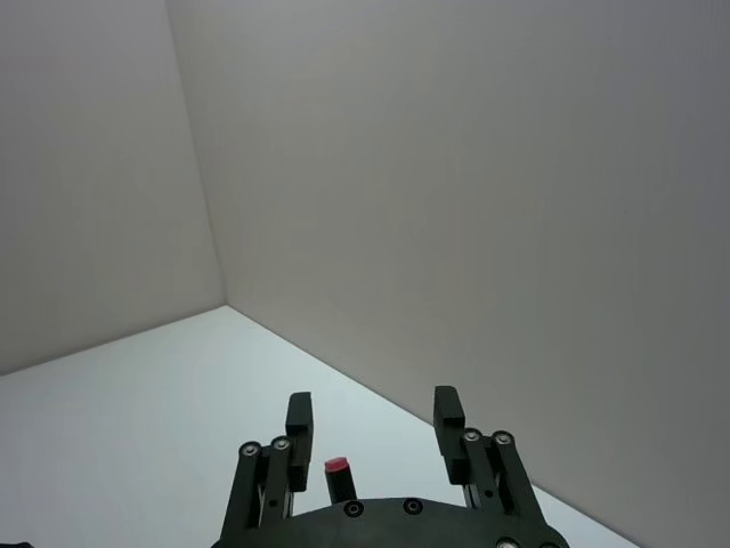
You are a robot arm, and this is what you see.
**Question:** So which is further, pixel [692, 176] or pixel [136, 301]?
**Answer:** Pixel [136, 301]

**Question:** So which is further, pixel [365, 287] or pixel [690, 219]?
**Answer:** Pixel [365, 287]

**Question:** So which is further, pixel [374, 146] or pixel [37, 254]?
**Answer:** Pixel [37, 254]

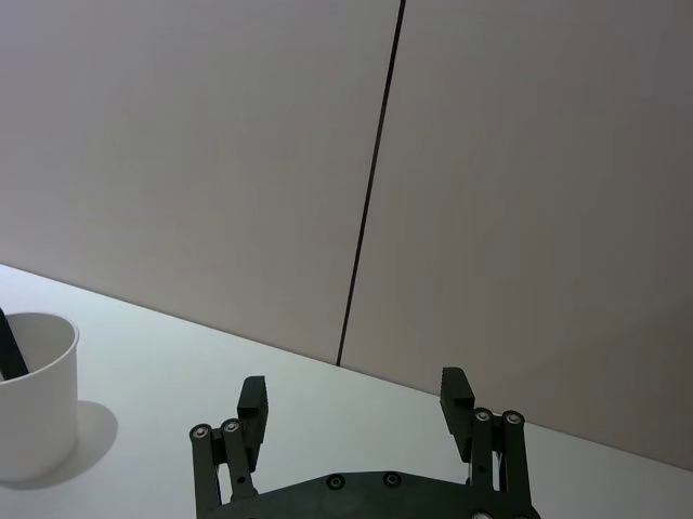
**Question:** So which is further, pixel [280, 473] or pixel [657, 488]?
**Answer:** Pixel [657, 488]

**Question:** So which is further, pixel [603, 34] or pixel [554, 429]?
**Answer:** Pixel [554, 429]

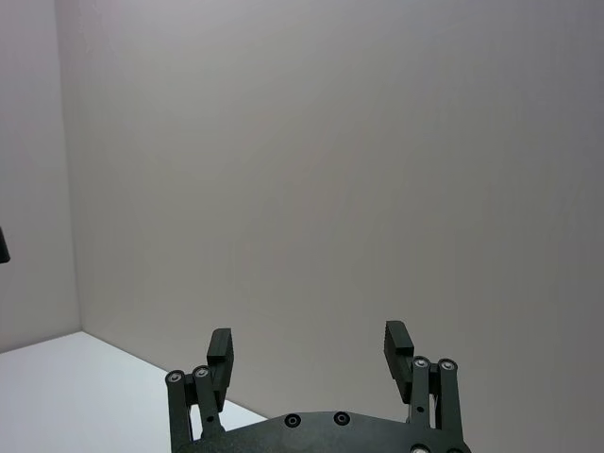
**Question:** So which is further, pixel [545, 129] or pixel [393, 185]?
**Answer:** Pixel [393, 185]

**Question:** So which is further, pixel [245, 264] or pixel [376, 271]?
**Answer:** Pixel [245, 264]

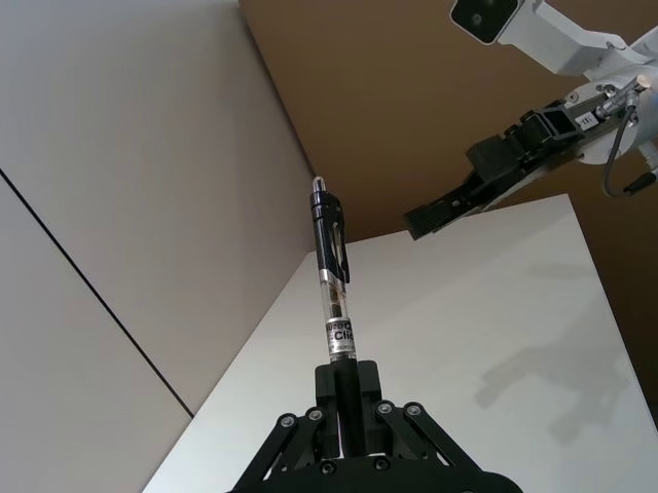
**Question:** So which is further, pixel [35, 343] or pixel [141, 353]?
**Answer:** Pixel [141, 353]

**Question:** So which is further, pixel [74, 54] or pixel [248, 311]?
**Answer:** Pixel [248, 311]

